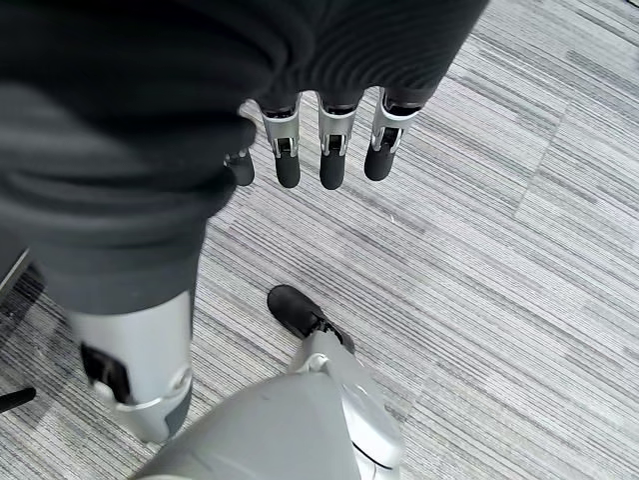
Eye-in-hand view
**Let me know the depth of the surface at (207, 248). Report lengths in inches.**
24 inches

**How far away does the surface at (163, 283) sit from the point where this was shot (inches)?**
3 inches

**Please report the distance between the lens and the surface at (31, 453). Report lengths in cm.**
57 centimeters

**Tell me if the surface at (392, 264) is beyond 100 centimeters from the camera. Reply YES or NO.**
NO

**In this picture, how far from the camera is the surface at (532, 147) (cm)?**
65 centimeters

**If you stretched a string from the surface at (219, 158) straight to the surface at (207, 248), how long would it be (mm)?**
575 millimeters

